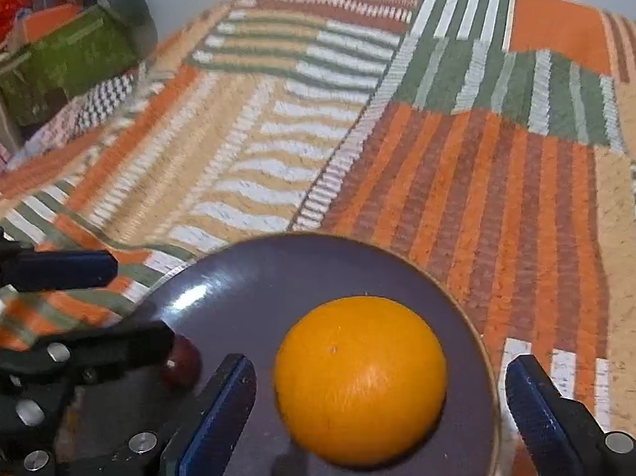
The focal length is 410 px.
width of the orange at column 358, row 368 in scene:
0.061 m
